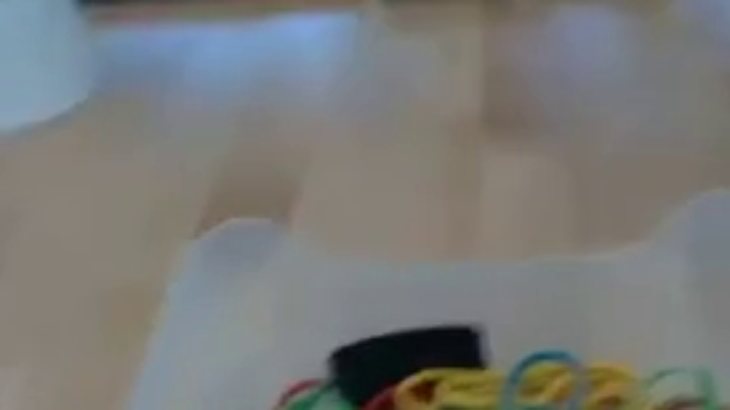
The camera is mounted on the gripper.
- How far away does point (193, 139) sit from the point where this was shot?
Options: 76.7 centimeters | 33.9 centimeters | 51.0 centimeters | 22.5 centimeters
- 51.0 centimeters
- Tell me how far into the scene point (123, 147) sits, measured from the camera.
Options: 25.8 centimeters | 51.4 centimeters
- 51.4 centimeters
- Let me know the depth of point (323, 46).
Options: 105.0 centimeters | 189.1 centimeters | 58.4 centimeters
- 58.4 centimeters
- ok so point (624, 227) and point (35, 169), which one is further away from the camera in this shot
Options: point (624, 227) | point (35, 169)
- point (35, 169)
